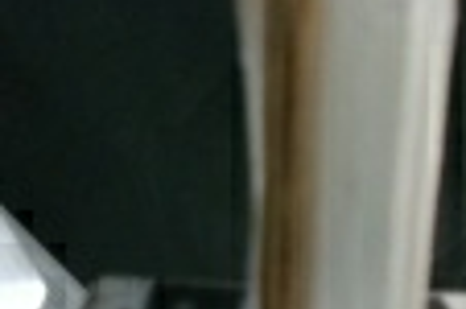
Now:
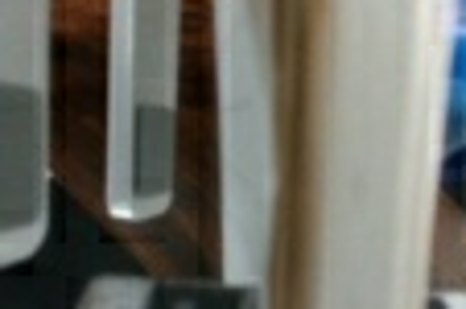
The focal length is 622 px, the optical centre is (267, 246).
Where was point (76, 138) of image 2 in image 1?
out of view
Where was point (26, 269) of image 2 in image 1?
out of view
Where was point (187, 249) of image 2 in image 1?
out of view
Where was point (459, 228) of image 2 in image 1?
out of view
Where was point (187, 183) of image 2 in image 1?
out of view
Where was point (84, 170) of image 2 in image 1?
out of view
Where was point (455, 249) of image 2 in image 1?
out of view
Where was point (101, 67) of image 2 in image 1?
out of view
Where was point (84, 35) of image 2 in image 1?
out of view
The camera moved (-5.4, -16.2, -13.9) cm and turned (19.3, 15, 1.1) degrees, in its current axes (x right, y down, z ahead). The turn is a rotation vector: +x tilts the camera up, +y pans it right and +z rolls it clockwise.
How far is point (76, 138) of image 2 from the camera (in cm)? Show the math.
In image 1: out of view, so can't triangulate
Depth ≈ 35.1 cm
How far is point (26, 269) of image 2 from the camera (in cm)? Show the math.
In image 1: out of view, so can't triangulate
Depth ≈ 57.8 cm
